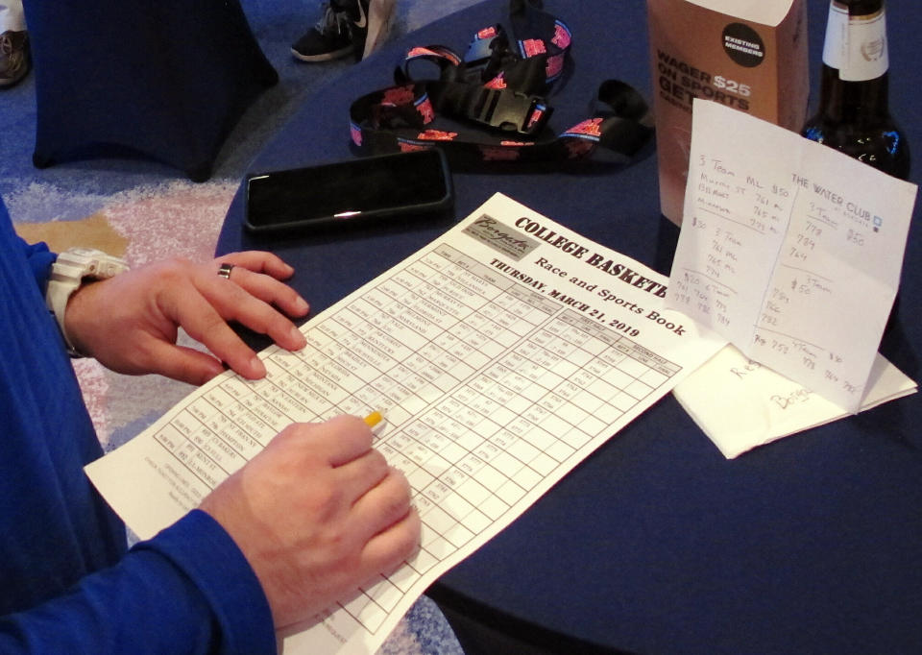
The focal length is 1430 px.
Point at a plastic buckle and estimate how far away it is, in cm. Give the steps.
Pixel: (510, 110)
Opposite edges: (474, 105), (547, 117)
Size in pixels = sqrt((547 - 474)^2 + (117 - 105)^2) = 74 px
Physical size ≈ 5.4 cm
Depth = focal length * physical size / size in pixels = 1430 * 5.4 / 74 = 104.4 cm
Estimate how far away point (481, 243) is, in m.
0.95
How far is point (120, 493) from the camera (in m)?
0.83
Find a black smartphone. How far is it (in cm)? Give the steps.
Pixel: (349, 191)
Opposite edges: (247, 206), (450, 178)
Size in pixels = sqrt((450 - 247)^2 + (206 - 178)^2) = 205 px
Physical size ≈ 14.2 cm
Depth = focal length * physical size / size in pixels = 1430 * 14.2 / 205 = 99.1 cm
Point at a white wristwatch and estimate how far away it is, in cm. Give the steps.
Pixel: (74, 279)
Opposite edges: (55, 318), (96, 250)
Size in pixels = sqrt((96 - 55)^2 + (318 - 250)^2) = 79 px
Physical size ≈ 5.3 cm
Depth = focal length * physical size / size in pixels = 1430 * 5.3 / 79 = 95.9 cm
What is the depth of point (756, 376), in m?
0.84
